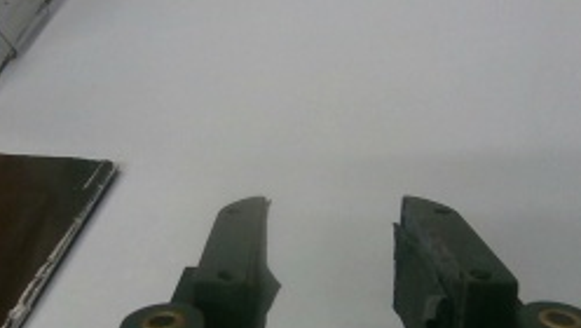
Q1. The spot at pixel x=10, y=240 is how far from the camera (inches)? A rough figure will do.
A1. Approx. 8 in

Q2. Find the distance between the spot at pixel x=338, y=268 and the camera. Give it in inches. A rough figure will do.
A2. Approx. 6 in

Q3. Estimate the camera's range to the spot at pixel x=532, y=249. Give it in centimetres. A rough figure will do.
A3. Approx. 13 cm

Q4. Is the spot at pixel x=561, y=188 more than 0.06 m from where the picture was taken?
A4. Yes

